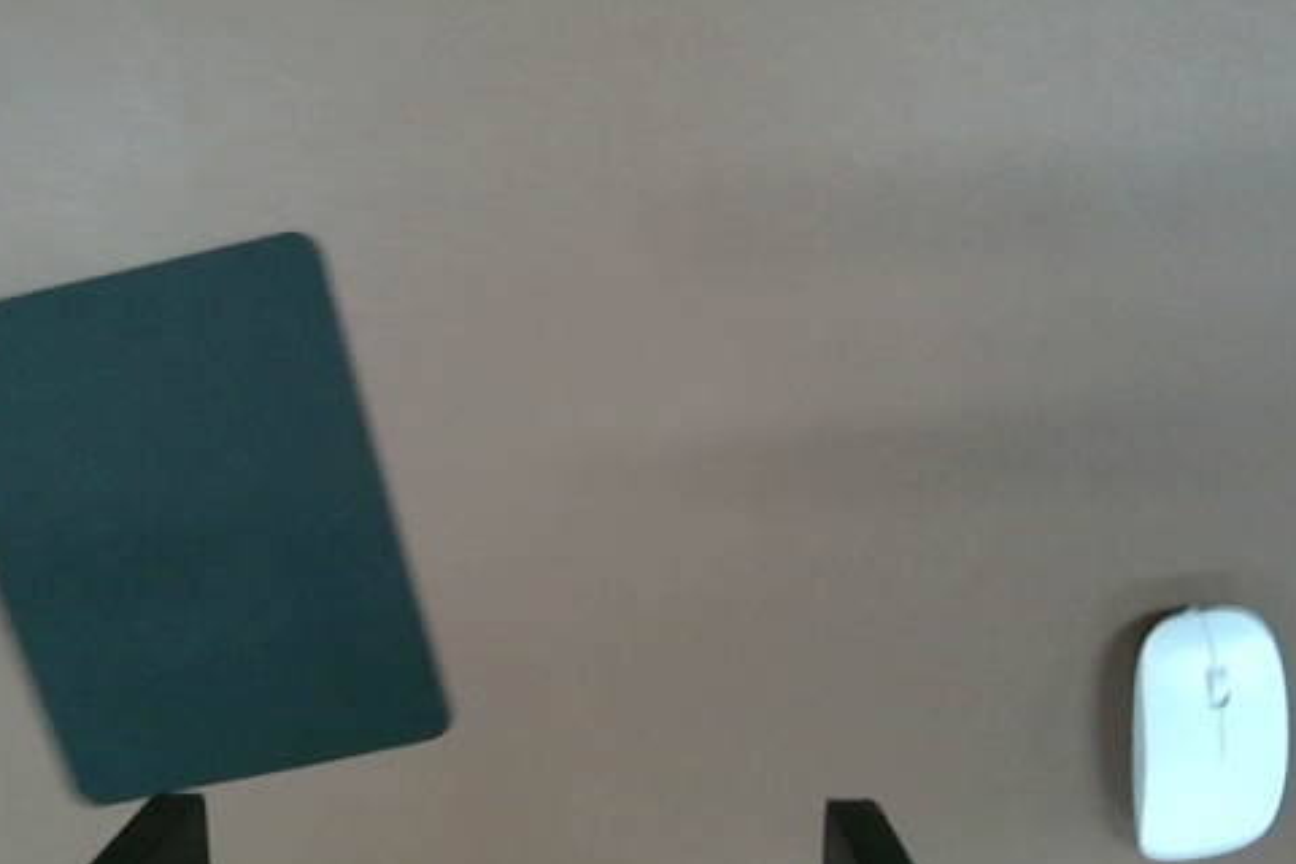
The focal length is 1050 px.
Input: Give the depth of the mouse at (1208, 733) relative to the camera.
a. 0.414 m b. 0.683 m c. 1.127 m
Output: a.
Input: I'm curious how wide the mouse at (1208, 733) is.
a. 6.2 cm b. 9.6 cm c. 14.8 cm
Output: a.
